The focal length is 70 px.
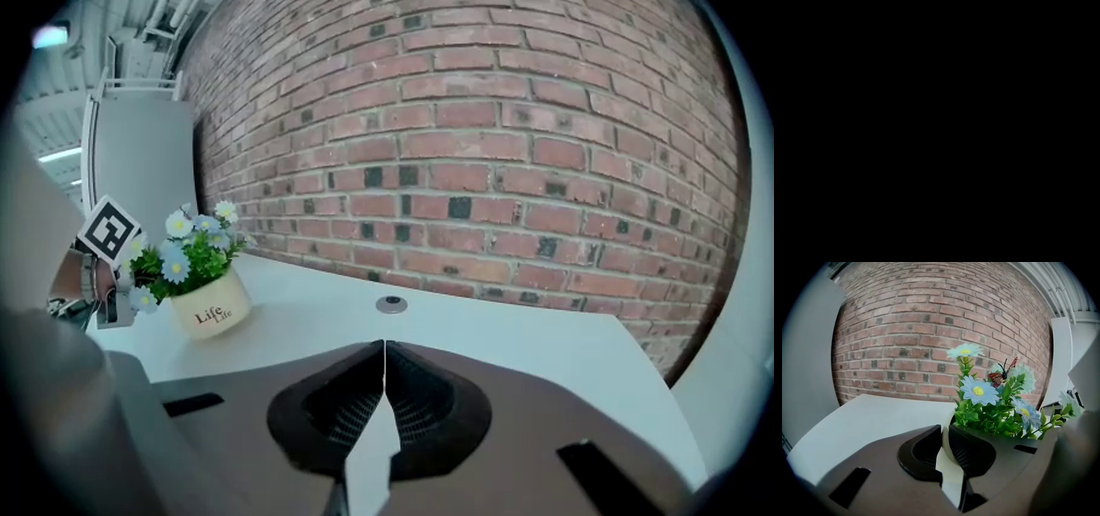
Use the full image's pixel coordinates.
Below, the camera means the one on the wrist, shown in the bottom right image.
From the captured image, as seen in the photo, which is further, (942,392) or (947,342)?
(942,392)

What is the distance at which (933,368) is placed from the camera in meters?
0.350

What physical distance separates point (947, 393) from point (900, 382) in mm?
250

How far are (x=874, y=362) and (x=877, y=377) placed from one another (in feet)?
0.258

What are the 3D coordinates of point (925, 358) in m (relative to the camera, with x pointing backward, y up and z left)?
(-0.331, 0.141, 0.080)

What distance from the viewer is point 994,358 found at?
0.359 metres

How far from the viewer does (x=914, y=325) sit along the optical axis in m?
0.274

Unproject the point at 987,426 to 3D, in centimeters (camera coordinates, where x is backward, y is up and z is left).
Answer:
(-10.6, -6.2, -7.4)

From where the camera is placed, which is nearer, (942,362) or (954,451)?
(954,451)

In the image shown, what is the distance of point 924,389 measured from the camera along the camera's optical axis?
37.8 centimetres

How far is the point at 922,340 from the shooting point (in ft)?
0.991

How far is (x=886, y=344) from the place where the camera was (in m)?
0.284

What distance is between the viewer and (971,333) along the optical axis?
1.010ft

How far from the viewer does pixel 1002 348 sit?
1.122 feet

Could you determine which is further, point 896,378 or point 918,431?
point 896,378

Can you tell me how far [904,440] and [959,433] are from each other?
5.6 centimetres

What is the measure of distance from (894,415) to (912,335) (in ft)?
1.146
